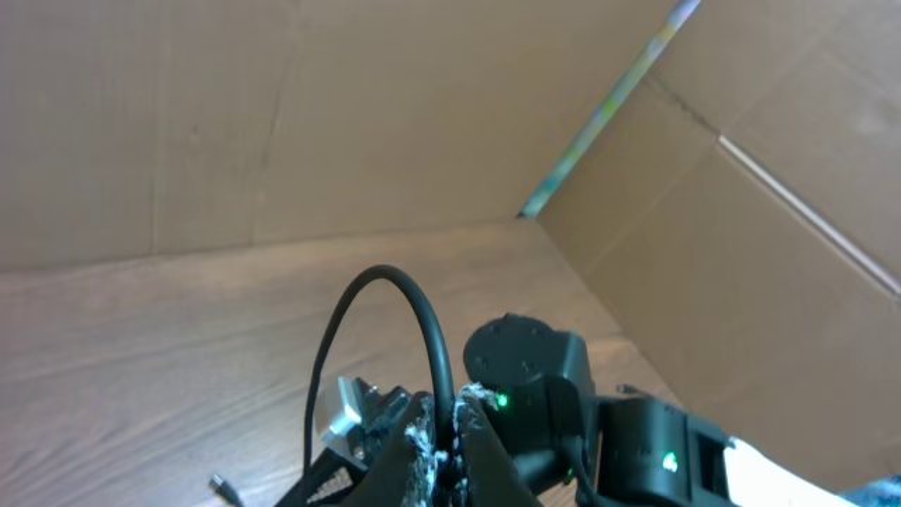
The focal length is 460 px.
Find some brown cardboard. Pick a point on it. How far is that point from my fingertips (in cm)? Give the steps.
Where the fingertips would meet: at (447, 416), depth: about 9.5 cm
Brown cardboard: at (652, 145), depth: about 99.6 cm
Ahead = object depth - fingertip depth = 99.6 - 9.5 = 90.1 cm
Right of the fingertips: about 43.9 cm
Down from the fingertips: about -27.1 cm
Distance = sqrt(ahead^2 + right^2 + down^2) = sqrt(90.1^2 + 43.9^2 + (-27.1)^2) = 103.8 cm
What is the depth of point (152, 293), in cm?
66.1
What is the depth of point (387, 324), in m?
0.804
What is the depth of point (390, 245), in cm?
94.5
